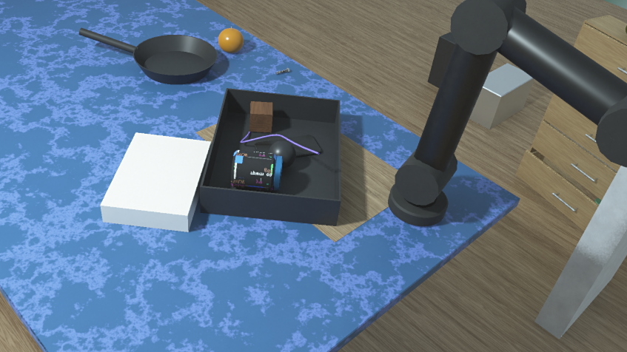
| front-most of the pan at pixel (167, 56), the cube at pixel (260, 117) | the cube |
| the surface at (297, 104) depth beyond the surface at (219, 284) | 43 cm |
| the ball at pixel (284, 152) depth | 142 cm |
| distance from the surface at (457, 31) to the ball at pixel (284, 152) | 51 cm |
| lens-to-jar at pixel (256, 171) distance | 134 cm |
